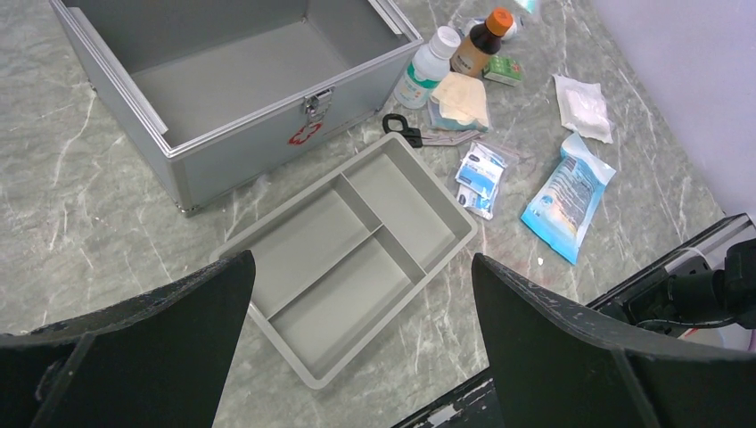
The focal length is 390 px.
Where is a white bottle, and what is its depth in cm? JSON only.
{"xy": [426, 71], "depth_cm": 43.1}
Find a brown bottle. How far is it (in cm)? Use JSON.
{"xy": [481, 45], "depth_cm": 47.7}
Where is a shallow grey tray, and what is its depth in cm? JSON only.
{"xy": [353, 245], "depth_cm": 39.6}
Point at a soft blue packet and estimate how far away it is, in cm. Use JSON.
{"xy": [560, 209], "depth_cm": 50.1}
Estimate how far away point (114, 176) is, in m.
0.341
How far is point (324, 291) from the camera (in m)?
0.371
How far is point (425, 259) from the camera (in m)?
0.419
